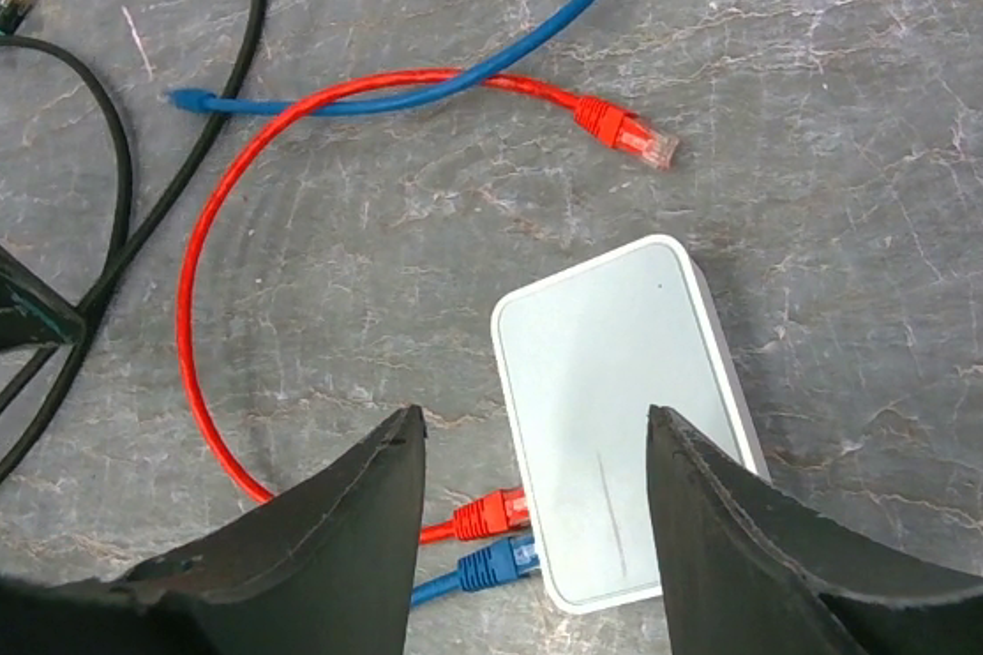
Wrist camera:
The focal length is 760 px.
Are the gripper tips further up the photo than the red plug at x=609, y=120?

no

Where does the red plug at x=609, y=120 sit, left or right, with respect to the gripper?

right

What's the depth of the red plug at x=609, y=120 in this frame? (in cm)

27.1

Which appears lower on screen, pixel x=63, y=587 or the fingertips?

pixel x=63, y=587

